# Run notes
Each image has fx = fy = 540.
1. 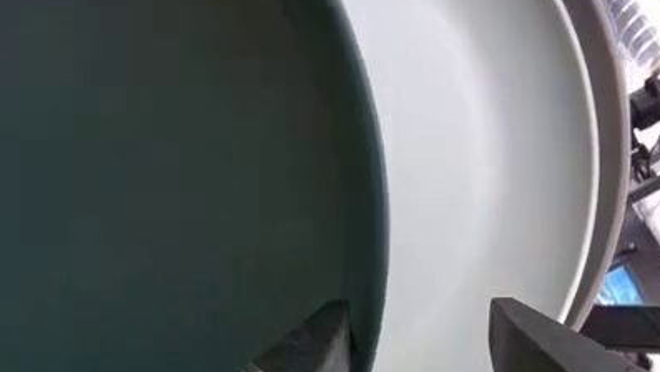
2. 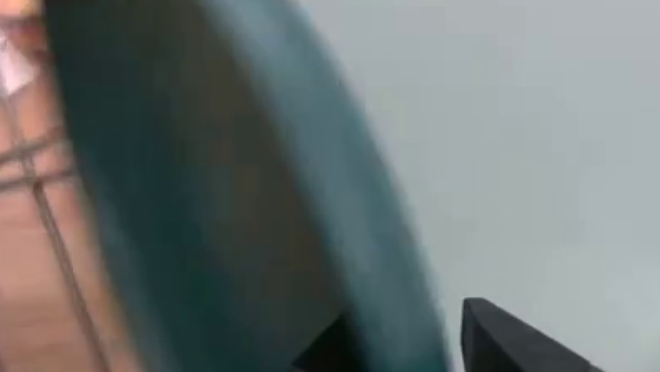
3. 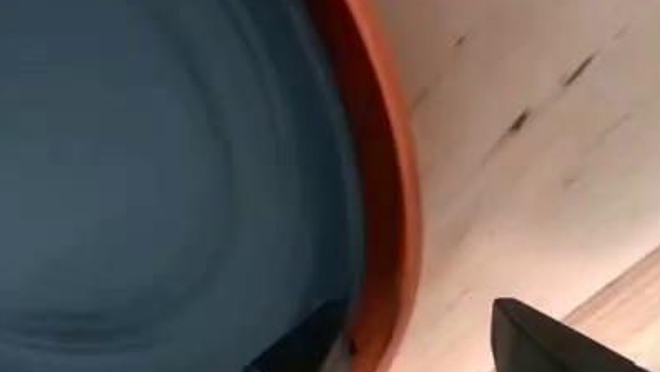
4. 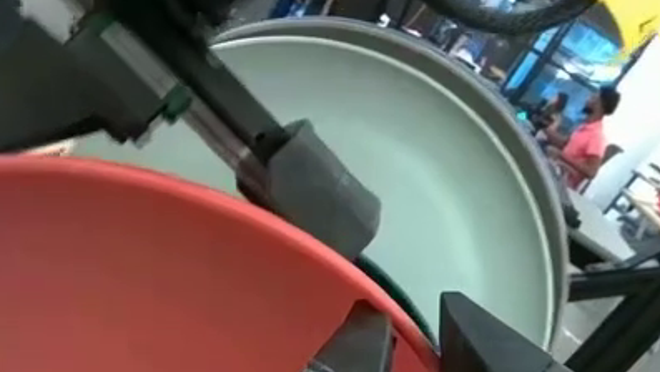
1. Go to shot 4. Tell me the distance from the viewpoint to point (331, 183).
13.4 centimetres.
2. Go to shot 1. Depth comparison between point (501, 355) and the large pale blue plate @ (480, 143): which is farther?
The large pale blue plate @ (480, 143).
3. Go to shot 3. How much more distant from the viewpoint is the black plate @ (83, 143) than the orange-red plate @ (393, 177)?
2.3 centimetres.
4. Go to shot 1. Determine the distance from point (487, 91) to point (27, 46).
14.0 centimetres.
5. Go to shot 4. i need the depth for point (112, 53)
12.4 centimetres.
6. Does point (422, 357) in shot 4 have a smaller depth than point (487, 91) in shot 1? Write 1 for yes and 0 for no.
1
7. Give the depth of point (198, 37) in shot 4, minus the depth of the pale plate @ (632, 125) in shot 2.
-2.2 centimetres.
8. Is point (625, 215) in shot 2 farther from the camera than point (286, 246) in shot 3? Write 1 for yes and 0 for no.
1
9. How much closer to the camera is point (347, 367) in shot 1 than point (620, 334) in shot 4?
35.3 centimetres.
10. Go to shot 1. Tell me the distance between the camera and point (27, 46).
15.0 centimetres.
